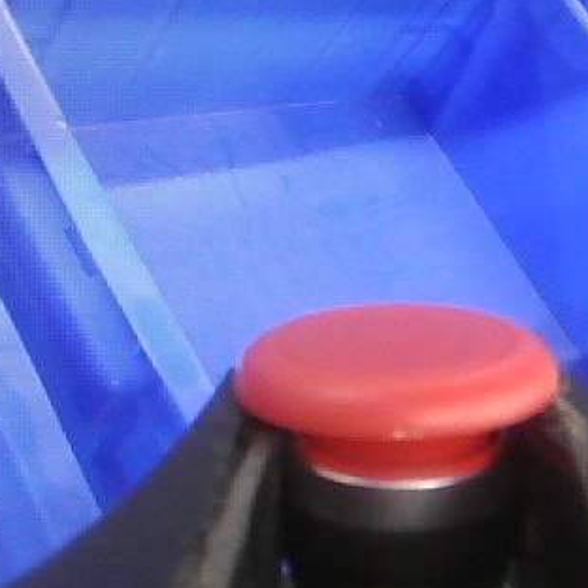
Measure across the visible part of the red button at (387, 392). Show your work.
Actual size ~ 3.9 cm
Opposite edges: (236, 392), (556, 392)
Size in the image = 556 - 236 = 320 px
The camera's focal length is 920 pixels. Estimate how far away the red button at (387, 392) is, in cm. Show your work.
Distance from the camera = focal length * actual size / size in the image = 920 * 3.9 / 320 = 11.2 cm
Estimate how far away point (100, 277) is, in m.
0.307
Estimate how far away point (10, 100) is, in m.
0.322
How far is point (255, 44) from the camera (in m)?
0.562
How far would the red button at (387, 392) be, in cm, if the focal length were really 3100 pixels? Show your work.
Distance from the camera = focal length * actual size / size in the image = 3100 * 3.9 / 320 = 37.8 cm
